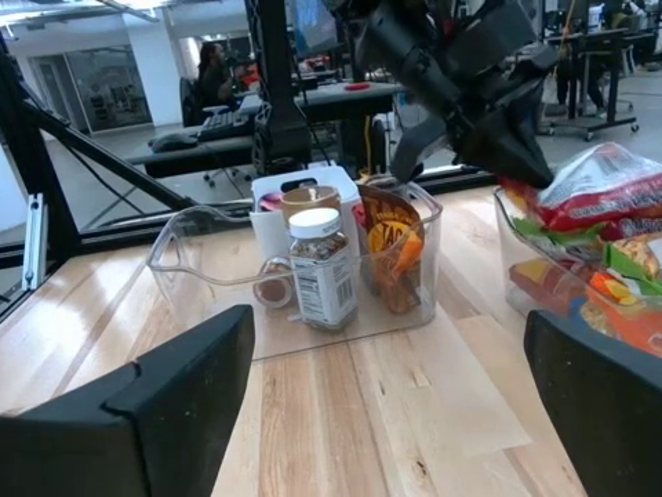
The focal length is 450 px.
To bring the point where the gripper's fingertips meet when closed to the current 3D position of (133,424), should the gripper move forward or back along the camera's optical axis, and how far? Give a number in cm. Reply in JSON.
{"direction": "back", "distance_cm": 5.0}

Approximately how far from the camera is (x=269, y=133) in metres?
0.67

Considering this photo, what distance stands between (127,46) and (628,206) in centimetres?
552.4

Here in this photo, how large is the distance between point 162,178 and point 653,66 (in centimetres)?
629.9

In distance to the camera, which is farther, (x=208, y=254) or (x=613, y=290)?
(x=208, y=254)

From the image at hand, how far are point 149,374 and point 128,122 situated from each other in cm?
564.0

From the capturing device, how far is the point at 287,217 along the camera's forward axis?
438 millimetres

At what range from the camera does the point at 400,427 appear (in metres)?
0.31

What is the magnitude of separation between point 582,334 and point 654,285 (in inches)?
8.58

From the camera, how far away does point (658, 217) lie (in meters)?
0.30

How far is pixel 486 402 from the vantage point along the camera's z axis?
31.3 cm

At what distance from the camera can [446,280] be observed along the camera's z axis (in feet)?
1.59

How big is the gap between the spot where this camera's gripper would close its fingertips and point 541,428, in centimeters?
23.6

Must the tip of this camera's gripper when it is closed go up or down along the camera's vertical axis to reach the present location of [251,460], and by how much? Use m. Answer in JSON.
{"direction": "down", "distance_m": 0.123}

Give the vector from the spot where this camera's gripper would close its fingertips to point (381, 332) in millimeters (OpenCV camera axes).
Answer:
(32, 59, 308)

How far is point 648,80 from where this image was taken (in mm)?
5328

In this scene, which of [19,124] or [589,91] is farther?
[589,91]

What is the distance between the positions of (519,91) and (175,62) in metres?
5.33

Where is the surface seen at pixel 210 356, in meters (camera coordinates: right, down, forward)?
(-0.022, 0.020, 0.081)

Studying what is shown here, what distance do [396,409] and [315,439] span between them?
2.44 inches

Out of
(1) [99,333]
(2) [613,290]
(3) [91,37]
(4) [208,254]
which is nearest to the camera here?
(2) [613,290]

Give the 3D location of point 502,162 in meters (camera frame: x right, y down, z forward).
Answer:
(0.143, -0.072, 0.365)

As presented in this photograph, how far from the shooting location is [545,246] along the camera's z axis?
0.38 metres

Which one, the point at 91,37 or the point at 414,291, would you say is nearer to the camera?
the point at 414,291

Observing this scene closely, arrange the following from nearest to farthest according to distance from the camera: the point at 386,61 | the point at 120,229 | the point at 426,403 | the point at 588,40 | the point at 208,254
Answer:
the point at 426,403 → the point at 386,61 → the point at 208,254 → the point at 120,229 → the point at 588,40

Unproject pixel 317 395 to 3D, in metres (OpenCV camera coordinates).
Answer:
(-0.010, 0.115, 0.349)

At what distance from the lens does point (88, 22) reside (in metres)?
4.69
